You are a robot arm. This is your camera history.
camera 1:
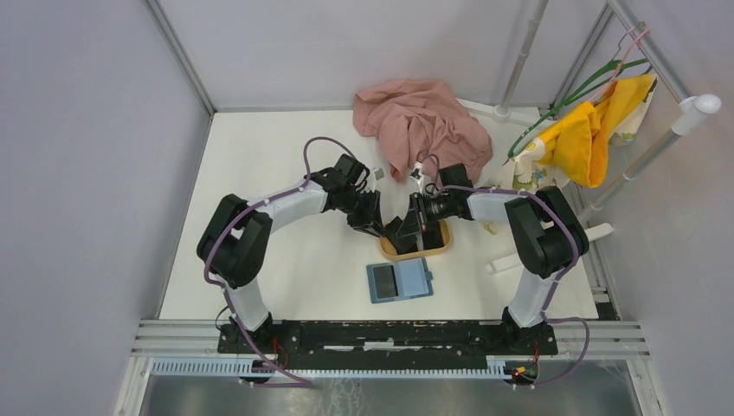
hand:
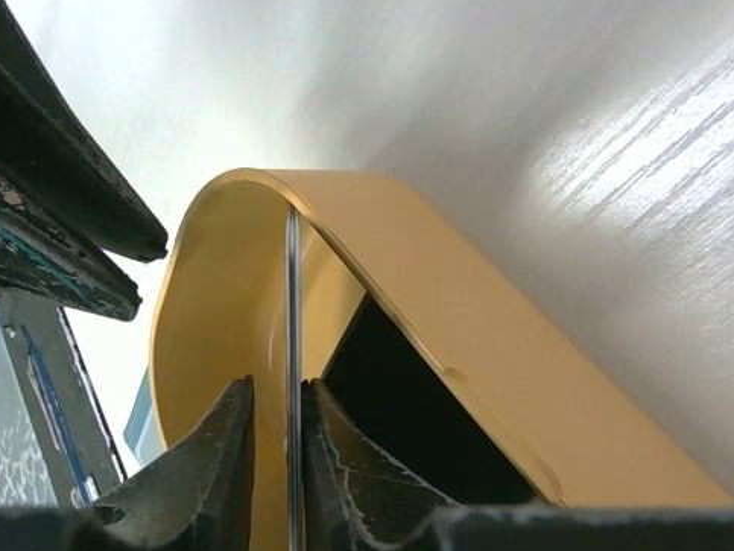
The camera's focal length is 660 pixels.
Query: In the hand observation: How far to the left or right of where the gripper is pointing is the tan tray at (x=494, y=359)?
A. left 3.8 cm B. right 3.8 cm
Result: B. right 3.8 cm
